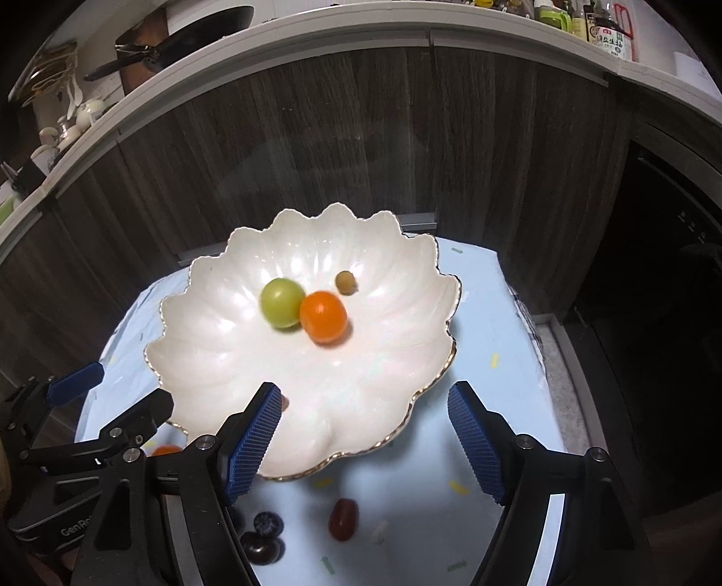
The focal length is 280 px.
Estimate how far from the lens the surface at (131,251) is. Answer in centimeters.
52.7 cm.
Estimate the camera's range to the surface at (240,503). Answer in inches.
6.3 in.
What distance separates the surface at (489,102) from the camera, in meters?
0.333 m.
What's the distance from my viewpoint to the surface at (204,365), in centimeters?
24.0 cm.
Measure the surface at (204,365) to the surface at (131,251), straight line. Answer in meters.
0.544 m.
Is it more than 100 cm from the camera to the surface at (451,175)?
No.
